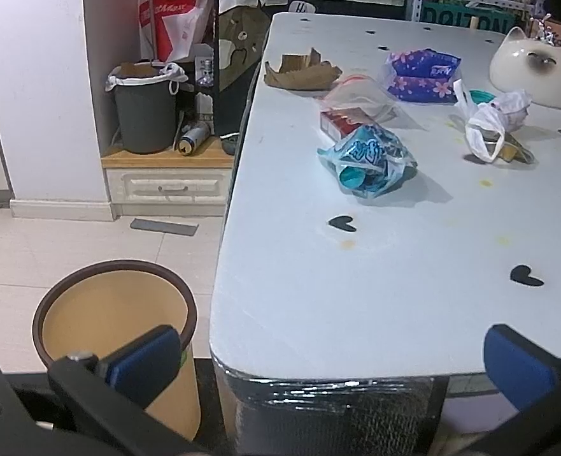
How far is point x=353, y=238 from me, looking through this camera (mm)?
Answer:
Roughly 397 millimeters.
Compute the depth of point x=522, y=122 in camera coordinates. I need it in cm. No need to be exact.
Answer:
Roughly 59 centimeters.
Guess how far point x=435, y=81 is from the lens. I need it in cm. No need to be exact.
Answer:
Roughly 67 centimeters.
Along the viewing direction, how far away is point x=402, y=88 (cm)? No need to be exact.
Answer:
Roughly 67 centimeters.
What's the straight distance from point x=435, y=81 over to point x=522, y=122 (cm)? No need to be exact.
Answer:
Roughly 15 centimeters.
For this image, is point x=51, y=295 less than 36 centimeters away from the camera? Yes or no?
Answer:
No.
